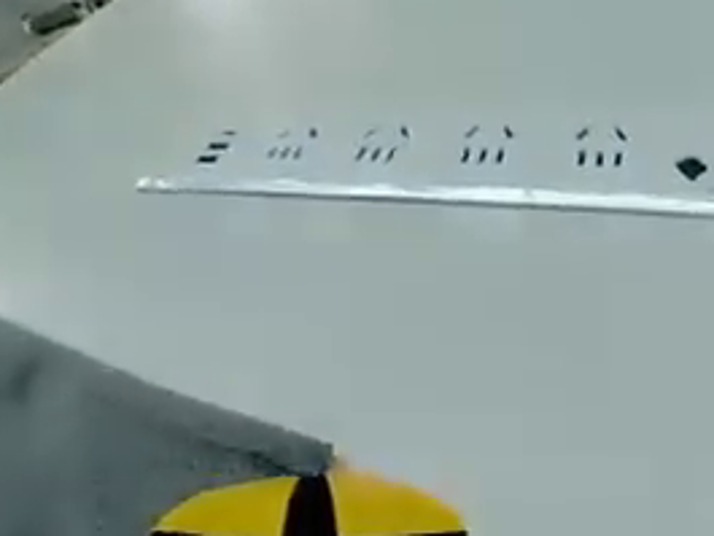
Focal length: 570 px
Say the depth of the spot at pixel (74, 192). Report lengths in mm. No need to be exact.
Around 281 millimeters.
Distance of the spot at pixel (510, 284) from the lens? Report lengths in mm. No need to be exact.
It's about 158 millimeters away.
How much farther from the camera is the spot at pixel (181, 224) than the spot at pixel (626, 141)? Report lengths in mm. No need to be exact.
By about 41 millimeters.
